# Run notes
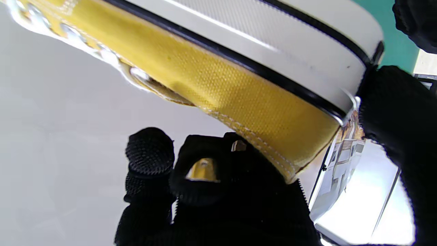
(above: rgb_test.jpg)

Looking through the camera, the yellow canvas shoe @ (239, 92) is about 6.3 cm away.
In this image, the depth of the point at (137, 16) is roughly 6.4 cm.
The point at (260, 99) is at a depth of 6.3 cm.
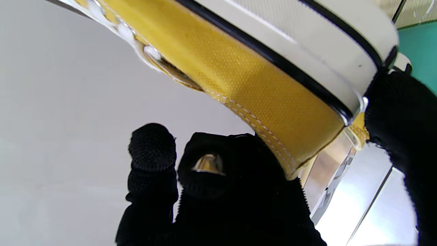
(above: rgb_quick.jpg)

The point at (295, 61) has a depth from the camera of 6.2 cm.
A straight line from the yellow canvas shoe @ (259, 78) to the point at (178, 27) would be 3.2 cm long.
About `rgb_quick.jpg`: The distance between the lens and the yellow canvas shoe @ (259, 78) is 6.3 cm.
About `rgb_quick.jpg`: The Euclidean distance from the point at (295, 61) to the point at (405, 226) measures 337.8 cm.
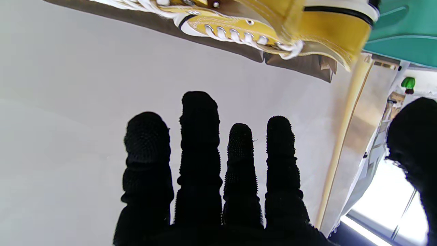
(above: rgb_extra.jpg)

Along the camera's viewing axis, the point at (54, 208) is 26.0 cm out.
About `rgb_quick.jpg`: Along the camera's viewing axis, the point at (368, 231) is 252.2 cm out.
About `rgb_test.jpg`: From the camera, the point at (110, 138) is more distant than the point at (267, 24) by 32.8 cm.
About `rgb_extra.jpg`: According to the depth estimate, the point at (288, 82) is 53.3 cm from the camera.
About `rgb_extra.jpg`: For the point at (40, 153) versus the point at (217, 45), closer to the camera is the point at (40, 153).
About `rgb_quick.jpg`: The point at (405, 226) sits 224.0 cm from the camera.
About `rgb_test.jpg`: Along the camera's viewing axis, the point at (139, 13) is 6.4 cm out.
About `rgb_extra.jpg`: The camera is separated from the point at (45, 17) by 20.4 cm.
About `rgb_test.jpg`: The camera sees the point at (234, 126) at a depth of 6.7 cm.
